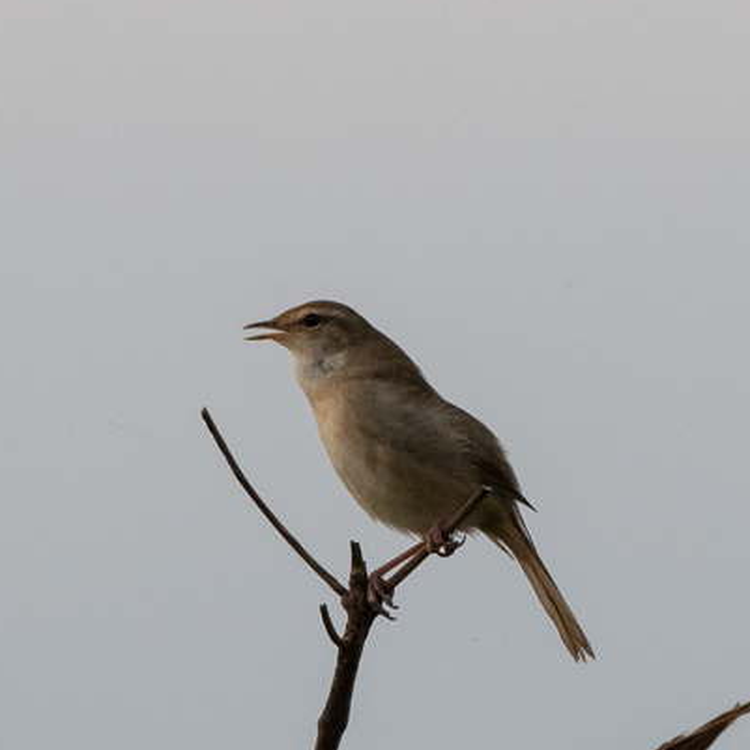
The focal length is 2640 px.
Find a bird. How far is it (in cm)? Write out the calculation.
Location: (410, 447)
Edges: (283, 311), (593, 651)
Apparent size = √((593 − 283)² + (651 − 311)²) = 460 px
True size ≈ 14.5 cm
Distance from the camera = focal length × true size / apparent size = 2640 × 14.5 / 460 = 83.2 cm
